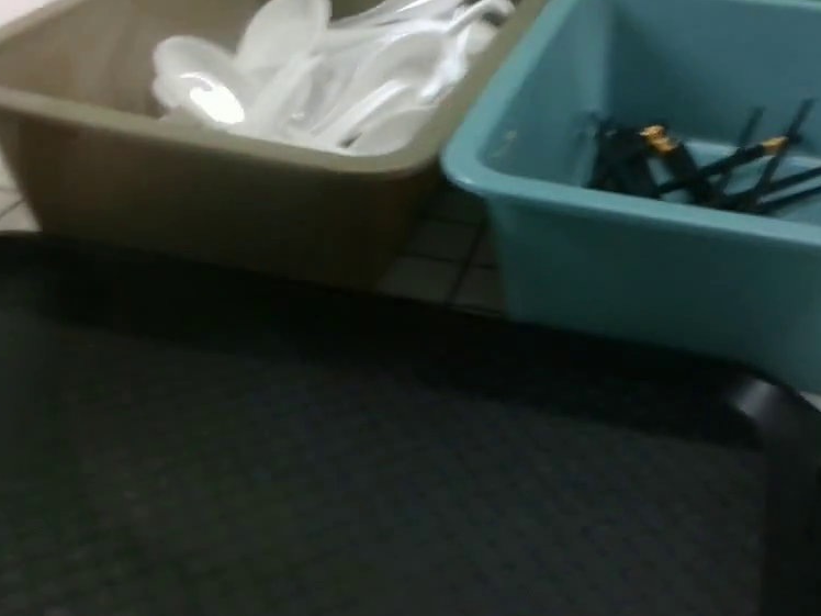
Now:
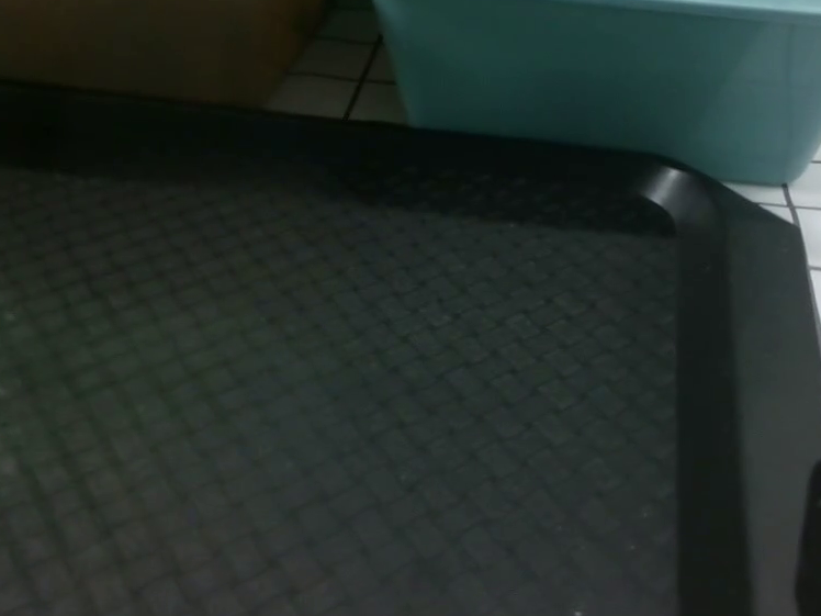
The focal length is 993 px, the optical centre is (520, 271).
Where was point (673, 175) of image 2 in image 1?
[762, 387]
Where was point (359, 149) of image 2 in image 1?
[460, 338]
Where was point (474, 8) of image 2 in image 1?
[579, 225]
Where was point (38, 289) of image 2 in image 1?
[158, 465]
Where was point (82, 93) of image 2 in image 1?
[213, 270]
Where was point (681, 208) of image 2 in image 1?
[768, 421]
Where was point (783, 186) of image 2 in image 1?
out of view
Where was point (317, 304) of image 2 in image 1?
[412, 499]
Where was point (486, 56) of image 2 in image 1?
[587, 265]
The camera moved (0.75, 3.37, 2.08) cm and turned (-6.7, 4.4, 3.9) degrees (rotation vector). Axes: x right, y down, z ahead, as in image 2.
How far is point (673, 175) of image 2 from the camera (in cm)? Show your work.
Same point in image 1: (762, 387)
Lens distortion: small
Corrected for the turn = (762, 387) rotated by (6.7, -4.4, -3.9) degrees = (685, 256)
Parallax in y = 256 - 175 = 81 px
Pixels from centre = 256 - 271 = -15 px
Depth = (focal length · move down - pixels from centre · move ahead) / parallax = (993 · 3.37 - (-15) · 2.08) / 81 = (3346.41 - (-31.2)) / 81 = 3377.61 / 81 = 41.7 cm
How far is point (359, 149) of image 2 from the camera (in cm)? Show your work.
Same point in image 1: (460, 338)
Lens distortion: small
Corrected for the turn = (460, 338) rotated by (6.7, -4.4, -3.9) degrees = (384, 228)
Parallax in y = 228 - 149 = 79 px
Pixels from centre = 228 - 271 = -43 px
Depth = (focal length · move down - pixels from centre · move ahead) / parallax = (993 · 3.37 - (-43) · 2.08) / 79 = (3346.41 - (-89.44)) / 79 = 3435.85 / 79 = 43.5 cm
